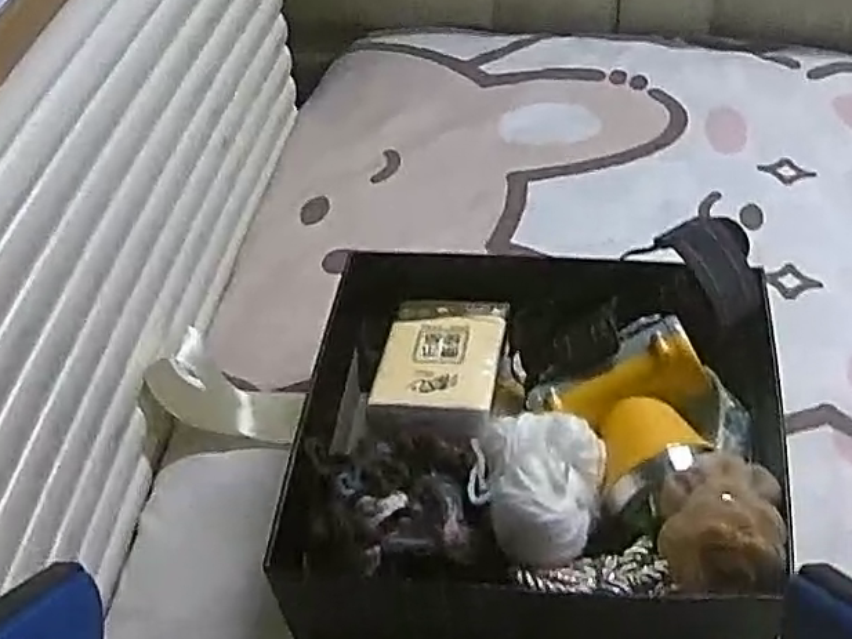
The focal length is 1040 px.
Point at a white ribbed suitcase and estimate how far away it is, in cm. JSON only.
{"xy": [55, 211], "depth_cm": 36.0}
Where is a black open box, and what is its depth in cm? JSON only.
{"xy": [514, 625], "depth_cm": 36.7}
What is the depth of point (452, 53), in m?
0.710
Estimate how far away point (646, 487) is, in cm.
38.0
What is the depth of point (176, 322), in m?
0.484
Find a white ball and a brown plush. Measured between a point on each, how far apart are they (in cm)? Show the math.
White ball: pixel (541, 480), depth ≈ 37.6 cm
Brown plush: pixel (725, 511), depth ≈ 35.9 cm
Offset across the image ≈ 6.6 cm
Depth offset = 37.6 - 35.9 = 1.7 cm
Straight-line distance = √(offset across the image² + depth offset²) = √(6.6² + 1.7²) = 6.8 cm
